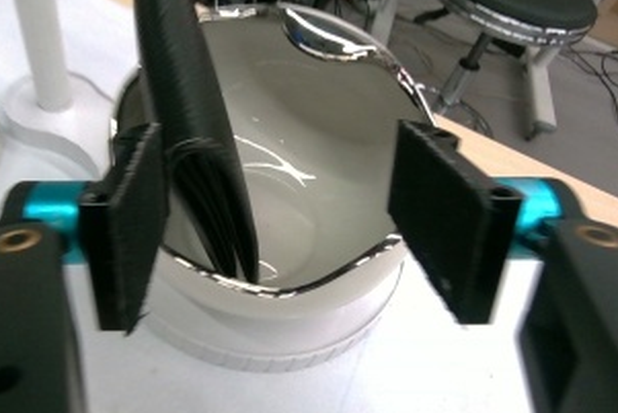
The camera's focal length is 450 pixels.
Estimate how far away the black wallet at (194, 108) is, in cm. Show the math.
Actual span ≈ 2.3 cm
Edge pixels: (154, 119), (223, 101)
Span in the image = √((223 - 154)² + (119 - 101)²) = 71 px
Depth = focal length · actual span / span in the image = 450 · 2.3 / 71 = 14.6 cm
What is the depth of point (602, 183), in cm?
136.3
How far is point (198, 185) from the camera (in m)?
0.131
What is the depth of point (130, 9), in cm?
37.8
